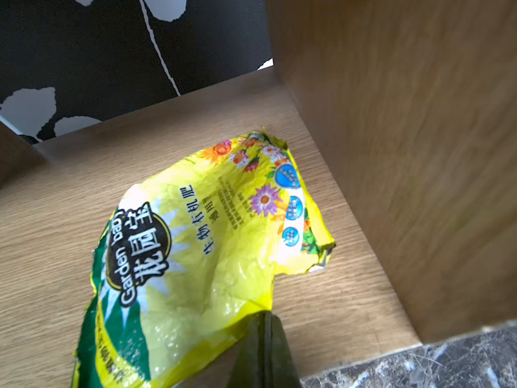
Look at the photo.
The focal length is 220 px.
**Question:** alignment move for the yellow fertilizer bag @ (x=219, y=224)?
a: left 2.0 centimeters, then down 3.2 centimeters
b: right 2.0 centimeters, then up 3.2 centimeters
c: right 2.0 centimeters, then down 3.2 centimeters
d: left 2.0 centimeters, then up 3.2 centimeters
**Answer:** d

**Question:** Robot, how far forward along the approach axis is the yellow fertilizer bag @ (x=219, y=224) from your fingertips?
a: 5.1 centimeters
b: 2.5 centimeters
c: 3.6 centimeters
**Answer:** b

